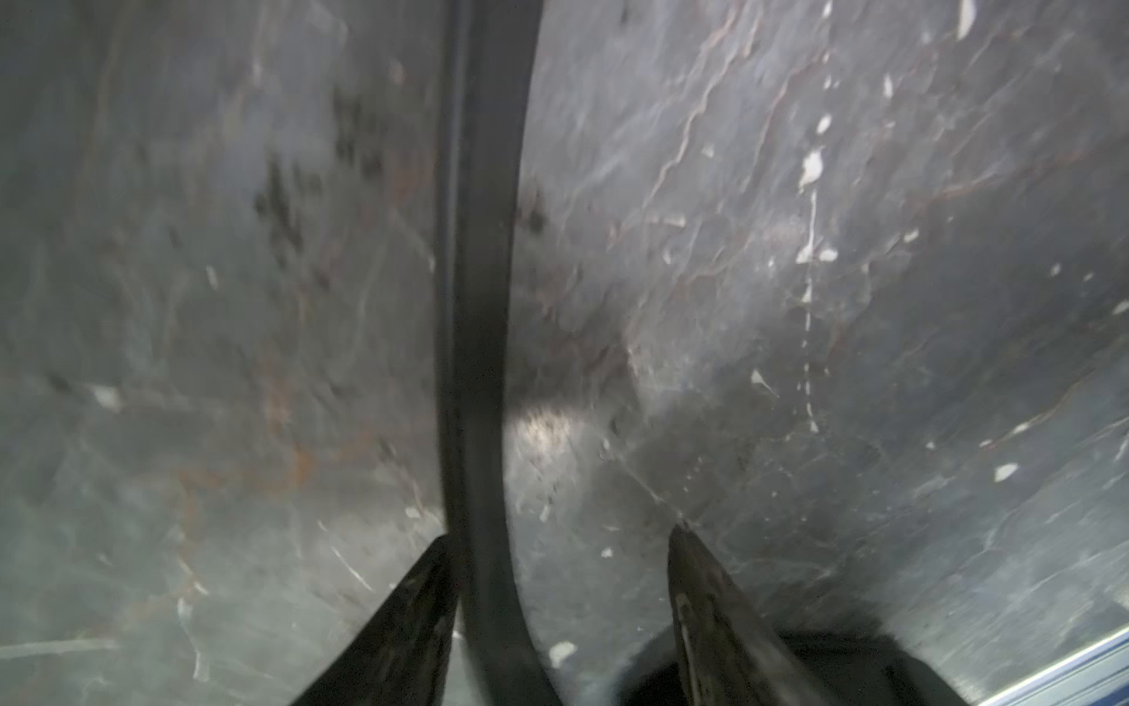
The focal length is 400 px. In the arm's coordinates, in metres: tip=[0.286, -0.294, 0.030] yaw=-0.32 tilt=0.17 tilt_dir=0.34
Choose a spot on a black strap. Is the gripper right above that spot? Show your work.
Black strap: pixel (477, 307)
Where the gripper would land: (555, 515)
Error right in the picture ≈ -0.017 m
Error up in the picture ≈ 0.057 m
Picture right, in the arm's axes = (cos(yaw), sin(yaw)) = (cos(-0.32), sin(-0.32)) = (0.949, -0.315)
Picture up, in the arm's axes = (-sin(yaw), cos(yaw)) = (0.315, 0.949)
Move = error right × picture right + error up × picture up = -0.017 × (0.949, -0.315) + 0.057 × (0.315, 0.949) = (0.002, 0.059) m
Target = tip + move = (0.286, -0.294) + (0.002, 0.059) = (0.288, -0.235) m
Distance to move = √(0.002² + 0.059²) = 0.059 m
Lined up (within 0.02 m)? 0.059 ≥ 0.02, so no
